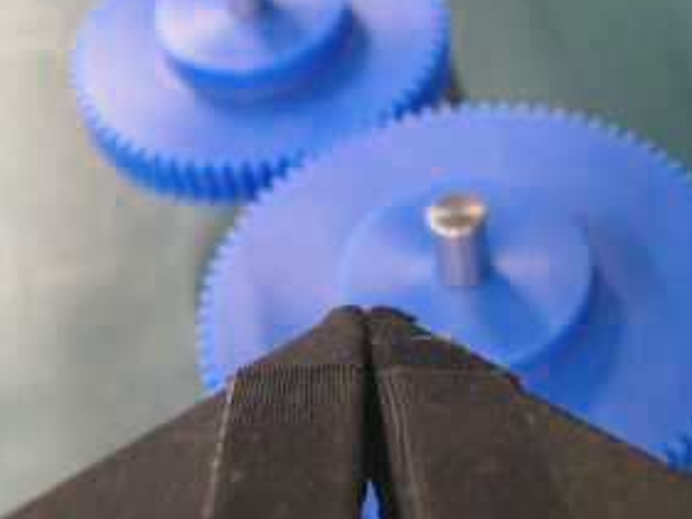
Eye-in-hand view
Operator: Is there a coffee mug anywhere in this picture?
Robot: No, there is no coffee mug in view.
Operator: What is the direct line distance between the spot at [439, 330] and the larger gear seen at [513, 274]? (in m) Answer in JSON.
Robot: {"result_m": 0.021}
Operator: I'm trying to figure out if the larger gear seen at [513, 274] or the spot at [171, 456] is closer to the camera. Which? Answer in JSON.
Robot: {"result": "spot at [171, 456]"}
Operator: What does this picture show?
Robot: Two blue toothed gears with metal shafts sit on a grey-green surface, with a dark gripper in front of them.
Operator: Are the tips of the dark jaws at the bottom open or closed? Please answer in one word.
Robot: Closed
